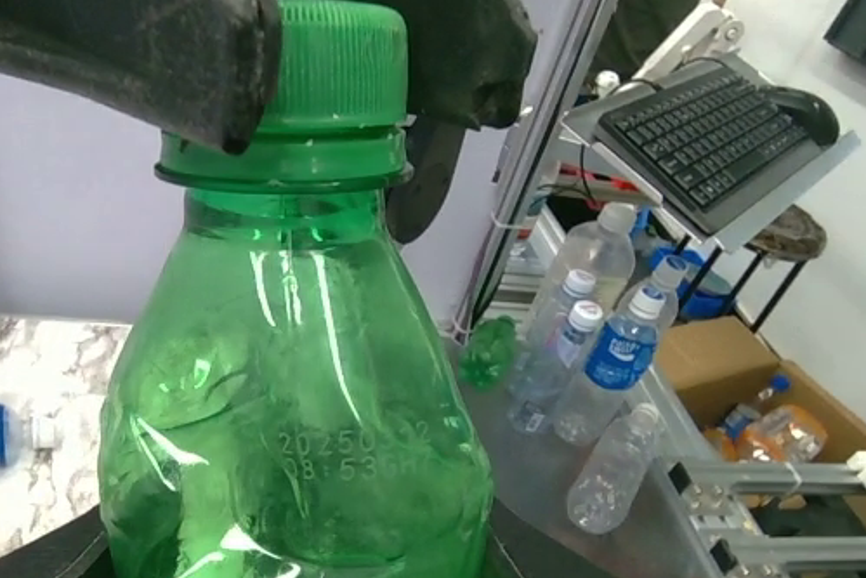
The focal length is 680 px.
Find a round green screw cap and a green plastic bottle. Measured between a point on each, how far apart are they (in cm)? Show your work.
Round green screw cap: pixel (342, 59), depth ≈ 7.2 cm
Green plastic bottle: pixel (295, 472), depth ≈ 8.1 cm
Difference across the image ≈ 4.5 cm
Depth difference = 8.1 - 7.2 = 0.9 cm
Total distance = √(difference across the image² + depth difference²) = √(4.5² + 0.9²) = 4.6 cm
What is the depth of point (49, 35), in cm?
7.3
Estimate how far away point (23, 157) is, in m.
0.737
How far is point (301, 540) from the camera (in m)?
0.082
